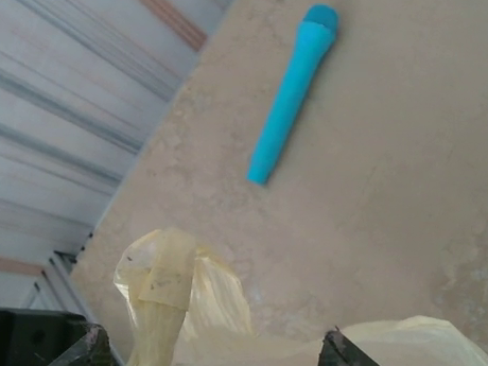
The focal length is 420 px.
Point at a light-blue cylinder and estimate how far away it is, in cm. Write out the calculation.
Location: (317, 30)
Edges: (262, 184), (326, 6)
Size in pixels = sqrt((326 - 262)^2 + (184 - 6)^2) = 189 px
Actual size: about 23.0 cm
Depth = focal length * actual size / size in pixels = 420 * 23.0 / 189 = 51.1 cm
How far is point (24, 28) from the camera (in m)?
0.58
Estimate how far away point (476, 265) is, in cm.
37.7
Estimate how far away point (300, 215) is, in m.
0.50
